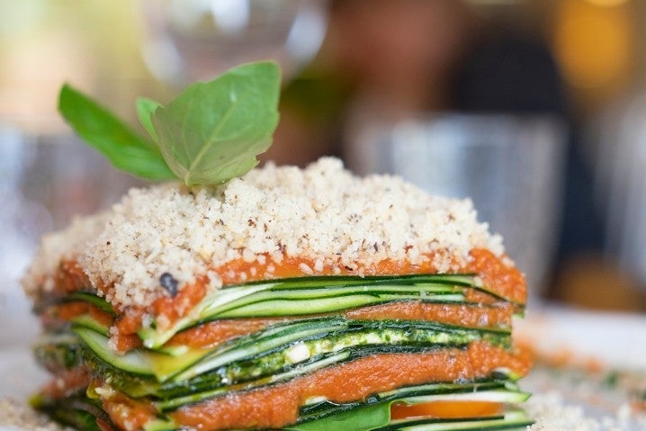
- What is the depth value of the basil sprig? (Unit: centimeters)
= 42.2
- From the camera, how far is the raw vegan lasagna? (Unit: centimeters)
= 41.4
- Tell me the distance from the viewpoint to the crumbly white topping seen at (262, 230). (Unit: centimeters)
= 41.9
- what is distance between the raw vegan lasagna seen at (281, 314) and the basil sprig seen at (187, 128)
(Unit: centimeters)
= 5.2
